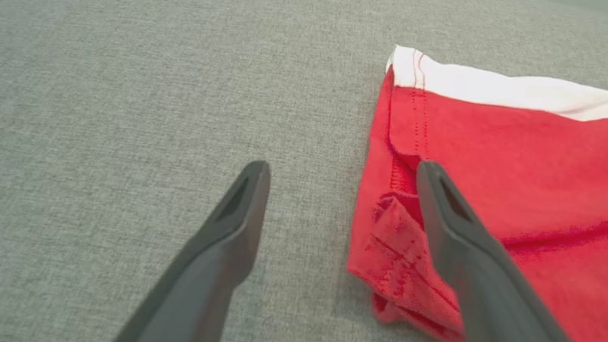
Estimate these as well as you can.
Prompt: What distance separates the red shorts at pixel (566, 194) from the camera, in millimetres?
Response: 154 millimetres

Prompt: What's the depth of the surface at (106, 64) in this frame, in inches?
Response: 8.2 inches

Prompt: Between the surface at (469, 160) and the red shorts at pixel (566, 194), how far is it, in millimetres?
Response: 44 millimetres

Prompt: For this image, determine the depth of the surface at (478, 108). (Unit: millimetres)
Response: 180 millimetres

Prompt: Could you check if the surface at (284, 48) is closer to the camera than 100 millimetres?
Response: Nope

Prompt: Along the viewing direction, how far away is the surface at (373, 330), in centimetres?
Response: 12.9 centimetres

